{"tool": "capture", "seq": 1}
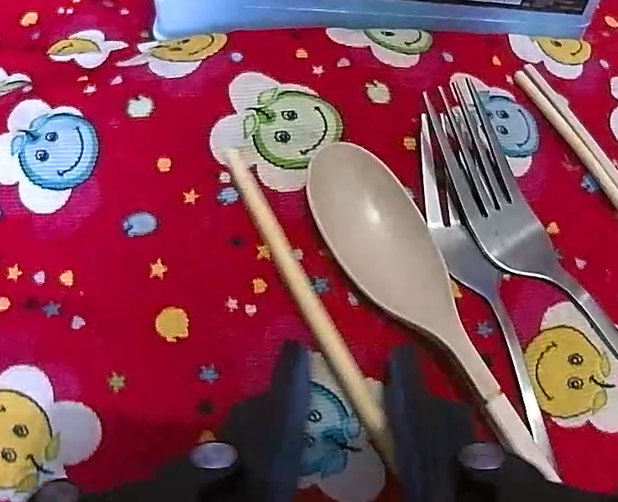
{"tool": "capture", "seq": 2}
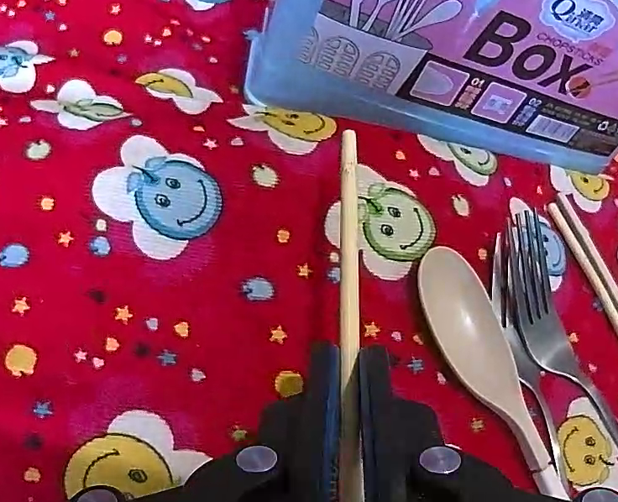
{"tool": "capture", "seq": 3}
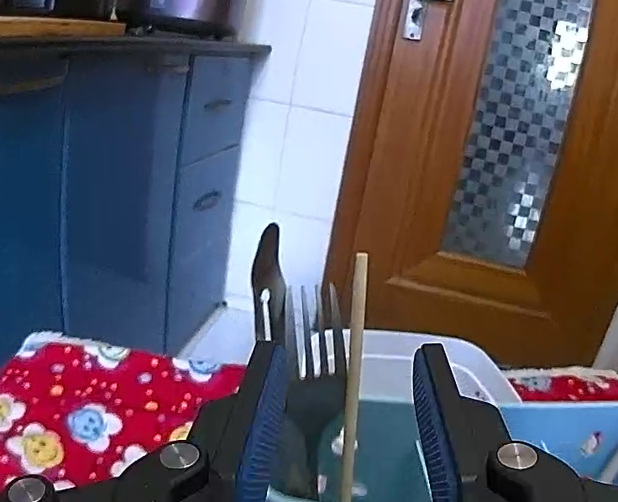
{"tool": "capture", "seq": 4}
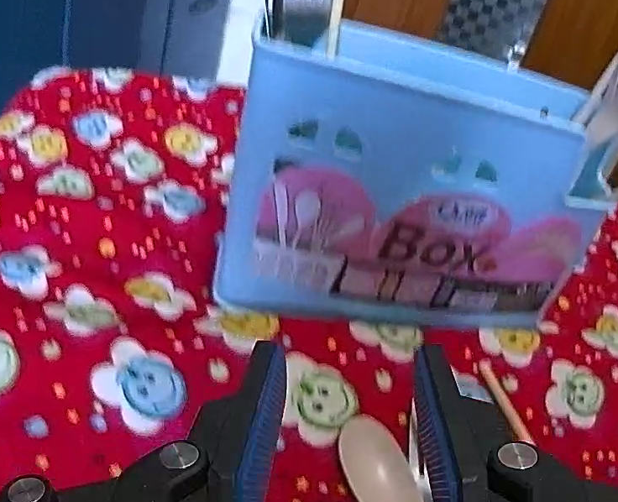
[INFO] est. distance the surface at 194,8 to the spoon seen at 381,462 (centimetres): 119.9
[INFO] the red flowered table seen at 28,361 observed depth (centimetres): 19.8
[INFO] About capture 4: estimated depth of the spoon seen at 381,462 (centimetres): 20.0
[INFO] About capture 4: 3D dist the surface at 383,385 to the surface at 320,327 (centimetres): 4.1
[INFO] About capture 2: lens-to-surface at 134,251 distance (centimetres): 14.6
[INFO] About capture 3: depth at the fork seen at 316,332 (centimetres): 19.9
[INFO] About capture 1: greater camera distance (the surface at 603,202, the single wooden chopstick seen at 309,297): surface at 603,202
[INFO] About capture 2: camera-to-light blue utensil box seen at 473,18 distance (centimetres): 16.3
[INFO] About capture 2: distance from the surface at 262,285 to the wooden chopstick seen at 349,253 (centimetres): 3.0
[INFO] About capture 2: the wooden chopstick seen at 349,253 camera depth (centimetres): 14.1
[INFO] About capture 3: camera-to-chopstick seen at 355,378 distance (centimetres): 18.7
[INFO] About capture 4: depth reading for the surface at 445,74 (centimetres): 24.5
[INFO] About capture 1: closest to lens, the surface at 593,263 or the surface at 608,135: surface at 593,263
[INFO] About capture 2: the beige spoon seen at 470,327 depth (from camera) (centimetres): 15.9
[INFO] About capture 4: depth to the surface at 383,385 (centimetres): 23.1
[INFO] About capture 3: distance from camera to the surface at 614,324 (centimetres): 134.5
